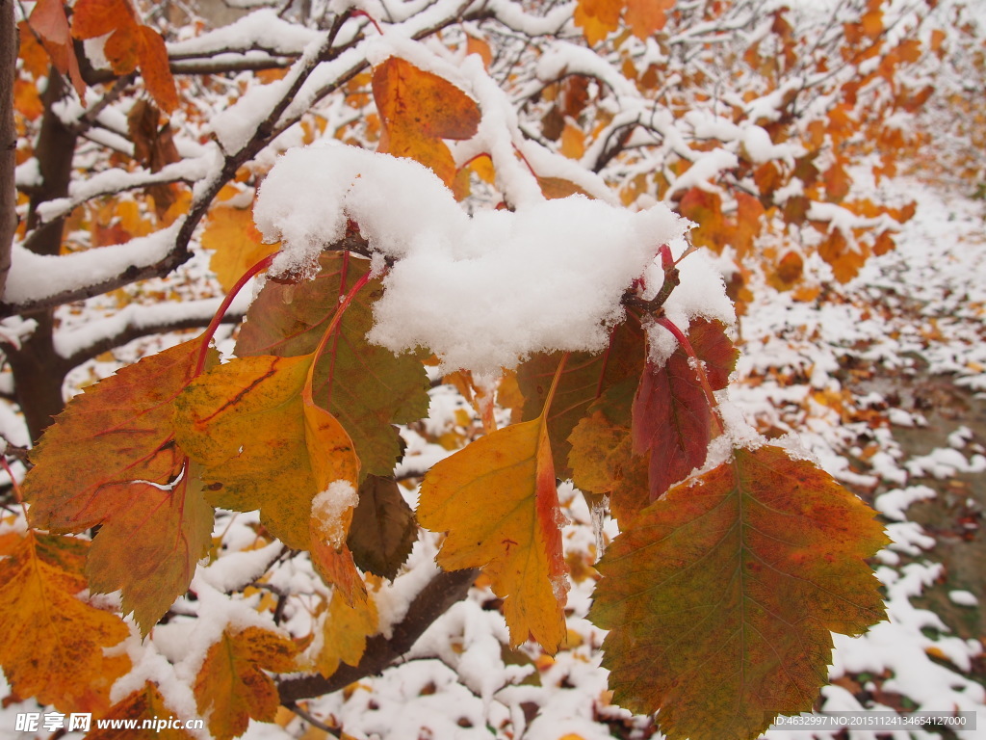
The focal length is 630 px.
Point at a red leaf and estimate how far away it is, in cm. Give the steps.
Location: (680, 406)
Endpoints: (650, 496), (709, 321)
Apparent size = sqrt((709 - 650)^2 + (496 - 321)^2) = 185 px
True size: about 5.0 cm
Depth = focal length * true size / apparent size = 630 * 5.0 / 185 = 17.0 cm
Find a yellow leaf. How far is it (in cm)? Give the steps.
Location: (505, 526)
Endpoints: (480, 439), (546, 650)
Apparent size = sqrt((546 - 480)^2 + (650 - 439)^2) = 221 px
True size: about 5.7 cm
Depth = focal length * true size / apparent size = 630 * 5.7 / 221 = 16.2 cm
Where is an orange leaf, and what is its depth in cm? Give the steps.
Location: (126, 484)
Endpoints: (116, 373), (144, 631)
Apparent size = sqrt((144 - 116)^2 + (631 - 373)^2) = 260 px
True size: about 7.0 cm
Depth = focal length * true size / apparent size = 630 * 7.0 / 260 = 17.0 cm
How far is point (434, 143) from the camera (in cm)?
24.9
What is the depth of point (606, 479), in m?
0.18
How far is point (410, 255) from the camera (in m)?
0.18
